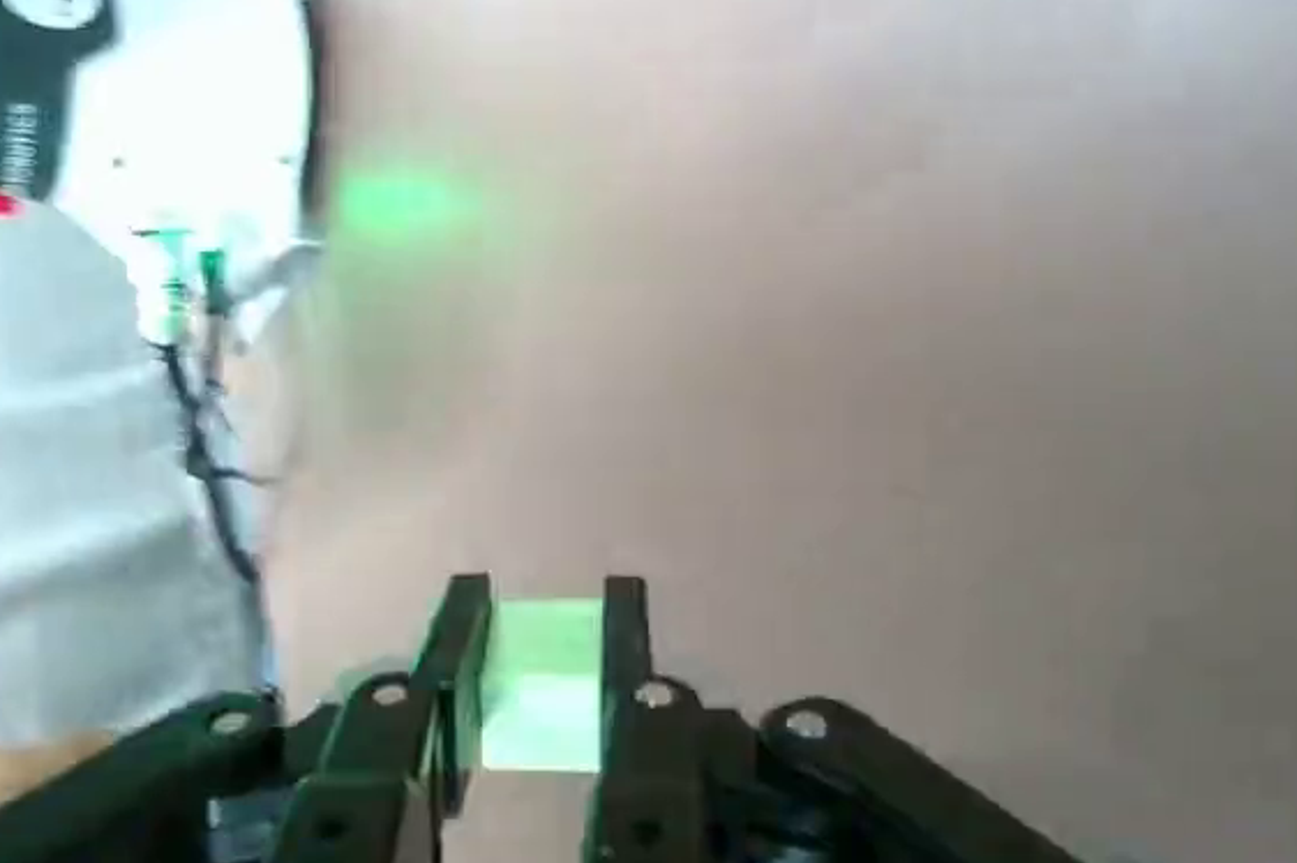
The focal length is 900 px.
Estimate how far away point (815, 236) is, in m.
0.224
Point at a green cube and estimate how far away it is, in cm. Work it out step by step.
Pixel: (543, 695)
Edge pixels: (540, 770), (543, 600)
Size in pixels = sqrt((543 - 540)**2 + (770 - 600)**2) = 170 px
Real size ~ 2.6 cm
Depth = focal length * real size / size in pixels = 900 * 2.6 / 170 = 13.8 cm
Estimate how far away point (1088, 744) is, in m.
0.177
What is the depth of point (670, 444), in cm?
26.8
